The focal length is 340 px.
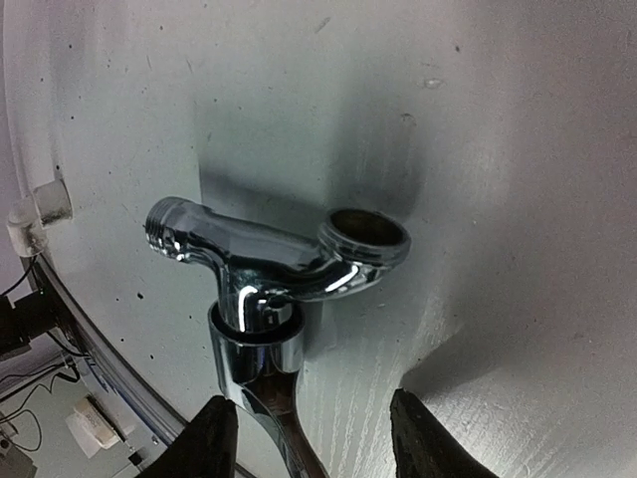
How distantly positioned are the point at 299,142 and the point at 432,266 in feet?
0.148

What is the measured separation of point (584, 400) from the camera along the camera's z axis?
0.201 feet

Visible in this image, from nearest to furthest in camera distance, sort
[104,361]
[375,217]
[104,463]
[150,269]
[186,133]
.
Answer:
[375,217]
[186,133]
[150,269]
[104,361]
[104,463]

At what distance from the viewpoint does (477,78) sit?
56 millimetres

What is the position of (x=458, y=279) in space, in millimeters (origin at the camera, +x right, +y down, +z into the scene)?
(34, 9, 74)

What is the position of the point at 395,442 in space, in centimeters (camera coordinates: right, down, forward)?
(2.5, 6.1, 8.8)

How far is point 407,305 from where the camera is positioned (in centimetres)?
8.4

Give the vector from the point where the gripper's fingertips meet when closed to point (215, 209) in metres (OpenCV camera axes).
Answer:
(-0.036, -0.062, 0.022)

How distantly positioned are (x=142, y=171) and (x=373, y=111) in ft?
0.366

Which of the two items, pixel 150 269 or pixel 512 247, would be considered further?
pixel 150 269

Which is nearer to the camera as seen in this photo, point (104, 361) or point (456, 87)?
point (456, 87)

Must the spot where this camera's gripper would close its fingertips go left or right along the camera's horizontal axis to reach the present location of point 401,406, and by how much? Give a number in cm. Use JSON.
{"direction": "right", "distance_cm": 2.3}

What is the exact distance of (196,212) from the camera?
89mm

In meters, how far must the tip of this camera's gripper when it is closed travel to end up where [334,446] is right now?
0.054

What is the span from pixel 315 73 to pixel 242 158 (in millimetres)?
36

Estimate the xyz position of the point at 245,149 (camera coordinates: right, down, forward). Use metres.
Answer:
(-0.019, -0.026, 0.098)

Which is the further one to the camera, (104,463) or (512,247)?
(104,463)

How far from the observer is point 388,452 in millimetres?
111

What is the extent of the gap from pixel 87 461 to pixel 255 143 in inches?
68.65

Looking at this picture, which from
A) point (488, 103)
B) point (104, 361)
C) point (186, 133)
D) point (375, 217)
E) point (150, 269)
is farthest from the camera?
point (104, 361)

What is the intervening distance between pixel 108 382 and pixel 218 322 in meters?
0.394

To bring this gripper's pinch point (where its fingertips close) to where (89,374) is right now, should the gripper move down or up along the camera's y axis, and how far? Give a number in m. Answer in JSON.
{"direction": "down", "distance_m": 0.216}

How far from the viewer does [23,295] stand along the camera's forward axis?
0.516 m

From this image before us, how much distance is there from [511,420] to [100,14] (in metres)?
0.235

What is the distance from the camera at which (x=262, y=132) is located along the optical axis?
0.092 metres

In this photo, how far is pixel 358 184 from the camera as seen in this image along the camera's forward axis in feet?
0.263

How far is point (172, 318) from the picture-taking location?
0.174m
